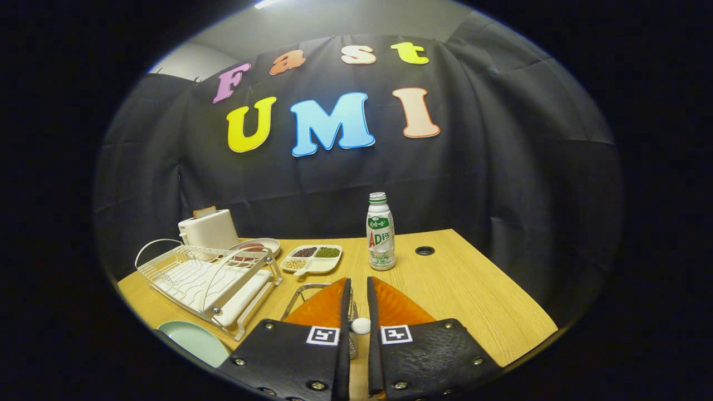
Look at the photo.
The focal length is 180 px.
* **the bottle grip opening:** 60 mm
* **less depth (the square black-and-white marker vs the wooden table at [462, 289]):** The square black-and-white marker
